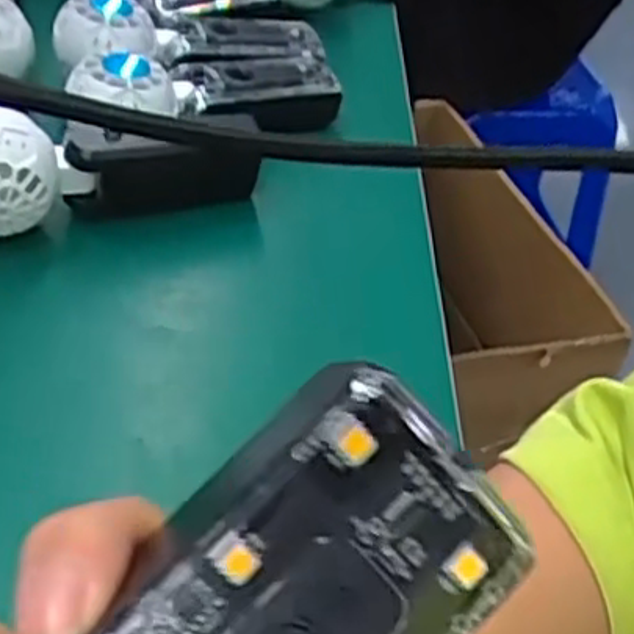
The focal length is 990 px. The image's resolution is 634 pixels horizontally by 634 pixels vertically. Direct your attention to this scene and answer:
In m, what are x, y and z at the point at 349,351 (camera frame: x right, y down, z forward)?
(0.023, 0.024, 0.700)

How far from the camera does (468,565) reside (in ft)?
0.53

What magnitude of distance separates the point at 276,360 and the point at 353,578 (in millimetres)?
517

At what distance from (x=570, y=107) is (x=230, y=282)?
952 mm

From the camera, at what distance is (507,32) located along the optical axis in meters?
1.25

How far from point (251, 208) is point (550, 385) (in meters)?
0.34

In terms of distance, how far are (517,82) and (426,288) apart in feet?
2.44

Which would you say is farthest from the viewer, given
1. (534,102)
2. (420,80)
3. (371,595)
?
(534,102)

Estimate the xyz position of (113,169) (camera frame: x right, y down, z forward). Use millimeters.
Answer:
(-108, -78, 526)

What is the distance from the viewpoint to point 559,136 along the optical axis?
4.681 ft

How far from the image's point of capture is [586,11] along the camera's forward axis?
4.094 feet

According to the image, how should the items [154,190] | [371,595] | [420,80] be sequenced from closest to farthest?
[371,595] < [154,190] < [420,80]

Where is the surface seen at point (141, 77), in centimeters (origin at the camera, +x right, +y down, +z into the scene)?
(-9.9, -13.5, 55.9)

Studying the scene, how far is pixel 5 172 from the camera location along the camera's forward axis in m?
0.49

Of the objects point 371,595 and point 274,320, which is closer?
point 371,595

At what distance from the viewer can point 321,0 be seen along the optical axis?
776 millimetres

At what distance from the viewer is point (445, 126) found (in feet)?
3.69

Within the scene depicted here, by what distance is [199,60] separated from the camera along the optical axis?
2.076 feet

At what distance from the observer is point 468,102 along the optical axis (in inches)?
54.02

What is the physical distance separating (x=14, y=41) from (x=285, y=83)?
0.17 meters

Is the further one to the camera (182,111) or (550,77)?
(550,77)

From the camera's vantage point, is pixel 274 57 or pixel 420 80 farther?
pixel 420 80

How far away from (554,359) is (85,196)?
1.375 ft
